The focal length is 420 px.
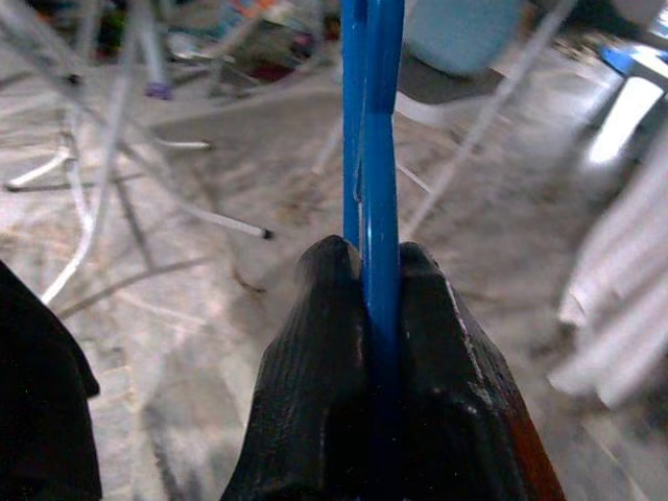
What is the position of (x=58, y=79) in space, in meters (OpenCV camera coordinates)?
(-0.505, -0.305, 0.767)

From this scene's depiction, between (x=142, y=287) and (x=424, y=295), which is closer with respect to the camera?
(x=424, y=295)

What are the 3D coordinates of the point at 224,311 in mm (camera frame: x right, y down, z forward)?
(-249, 145, 951)

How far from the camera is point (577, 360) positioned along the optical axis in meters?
0.725

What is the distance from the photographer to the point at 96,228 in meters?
0.893

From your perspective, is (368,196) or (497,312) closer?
(368,196)

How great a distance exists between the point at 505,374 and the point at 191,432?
83.8 cm

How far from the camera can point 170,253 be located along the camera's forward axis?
1.050m

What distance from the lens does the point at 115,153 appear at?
2.725ft

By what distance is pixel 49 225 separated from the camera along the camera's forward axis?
1087 mm

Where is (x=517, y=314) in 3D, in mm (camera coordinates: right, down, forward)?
(431, 161, 1002)

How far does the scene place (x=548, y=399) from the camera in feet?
2.848

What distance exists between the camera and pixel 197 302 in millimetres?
962

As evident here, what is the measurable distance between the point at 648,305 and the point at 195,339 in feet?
2.646

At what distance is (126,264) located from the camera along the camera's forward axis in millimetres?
1017

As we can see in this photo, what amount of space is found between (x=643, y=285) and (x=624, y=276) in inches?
1.75

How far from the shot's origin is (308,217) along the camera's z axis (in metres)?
1.176

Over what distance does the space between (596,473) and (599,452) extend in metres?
0.042

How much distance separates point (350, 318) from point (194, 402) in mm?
850

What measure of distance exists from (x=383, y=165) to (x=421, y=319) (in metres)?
0.029

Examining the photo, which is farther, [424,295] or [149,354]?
[149,354]
